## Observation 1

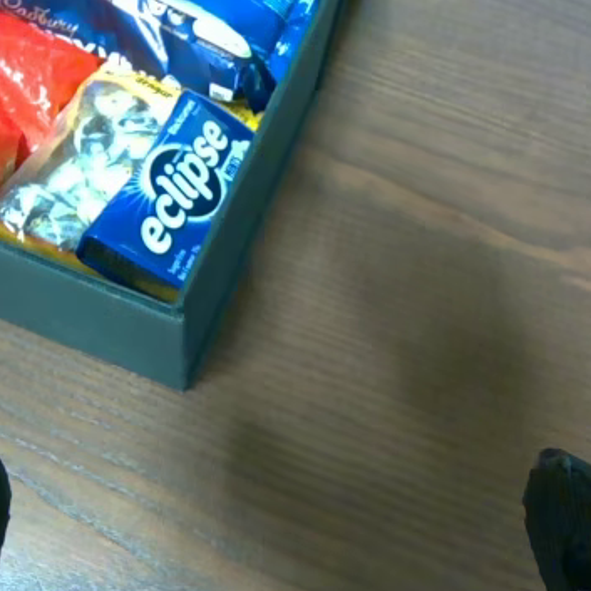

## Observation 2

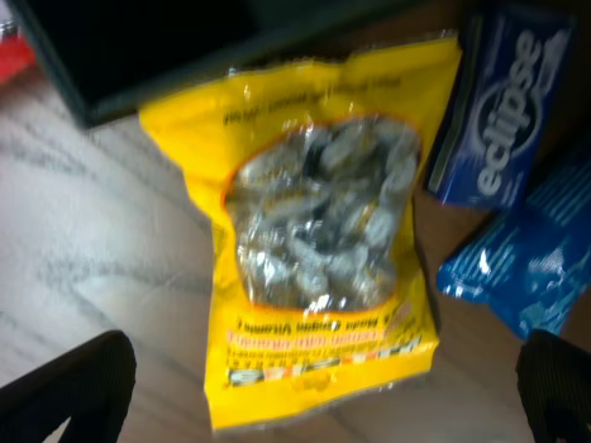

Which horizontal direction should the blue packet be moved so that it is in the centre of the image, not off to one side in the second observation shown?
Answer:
left
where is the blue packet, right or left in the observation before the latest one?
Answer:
left
